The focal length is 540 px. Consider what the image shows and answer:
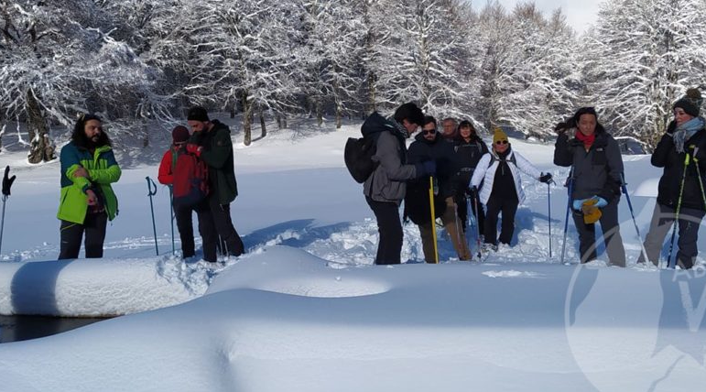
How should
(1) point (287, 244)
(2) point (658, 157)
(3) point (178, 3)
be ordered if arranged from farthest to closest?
(3) point (178, 3), (1) point (287, 244), (2) point (658, 157)

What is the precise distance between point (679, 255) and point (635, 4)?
30189mm

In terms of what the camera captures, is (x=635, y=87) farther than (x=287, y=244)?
Yes

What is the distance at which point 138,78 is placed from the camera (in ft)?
72.3

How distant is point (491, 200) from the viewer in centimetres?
698

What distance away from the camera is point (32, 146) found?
22281mm

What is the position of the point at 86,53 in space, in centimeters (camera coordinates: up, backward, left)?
(574, -2139, 1075)

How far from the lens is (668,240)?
23.3ft

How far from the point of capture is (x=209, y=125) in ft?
19.1

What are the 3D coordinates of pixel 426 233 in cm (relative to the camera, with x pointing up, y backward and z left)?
(-39, -581, -78)

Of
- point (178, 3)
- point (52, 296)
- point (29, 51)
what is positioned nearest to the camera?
point (52, 296)

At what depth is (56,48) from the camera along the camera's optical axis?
2055cm

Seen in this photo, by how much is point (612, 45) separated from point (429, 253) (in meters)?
30.8

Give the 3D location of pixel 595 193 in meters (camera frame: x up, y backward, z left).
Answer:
(0.02, -5.47, -2.41)

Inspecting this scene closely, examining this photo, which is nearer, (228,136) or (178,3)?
(228,136)

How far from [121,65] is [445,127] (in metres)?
18.2

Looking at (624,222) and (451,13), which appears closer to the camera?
(624,222)

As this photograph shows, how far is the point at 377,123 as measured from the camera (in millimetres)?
5009

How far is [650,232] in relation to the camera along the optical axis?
5.58 meters

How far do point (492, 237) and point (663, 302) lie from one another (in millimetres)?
4687

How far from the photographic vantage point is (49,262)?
4.73 metres

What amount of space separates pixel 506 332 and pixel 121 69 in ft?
72.9

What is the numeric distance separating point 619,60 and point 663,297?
104 ft
